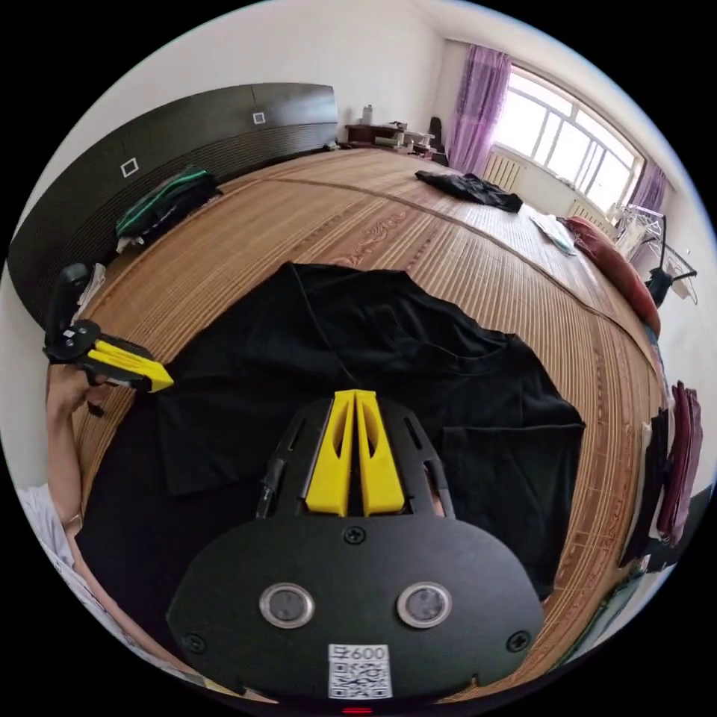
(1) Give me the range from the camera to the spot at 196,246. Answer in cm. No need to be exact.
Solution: About 48 cm.
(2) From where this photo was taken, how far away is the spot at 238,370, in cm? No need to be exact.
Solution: Its depth is about 31 cm.
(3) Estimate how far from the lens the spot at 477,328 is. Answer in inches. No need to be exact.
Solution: Approximately 14 in.
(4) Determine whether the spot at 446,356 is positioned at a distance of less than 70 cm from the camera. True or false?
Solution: true
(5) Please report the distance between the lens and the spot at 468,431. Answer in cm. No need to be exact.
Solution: 27 cm from the camera.
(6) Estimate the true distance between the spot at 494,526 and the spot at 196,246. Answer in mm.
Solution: Estimated: 976 mm.
